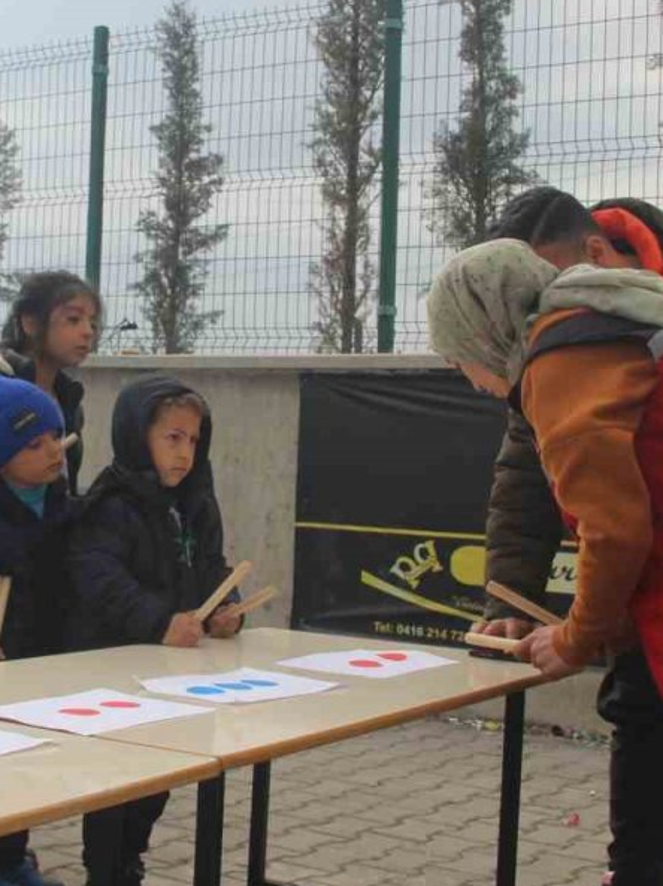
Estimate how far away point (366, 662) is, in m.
3.225
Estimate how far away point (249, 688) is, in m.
2.812
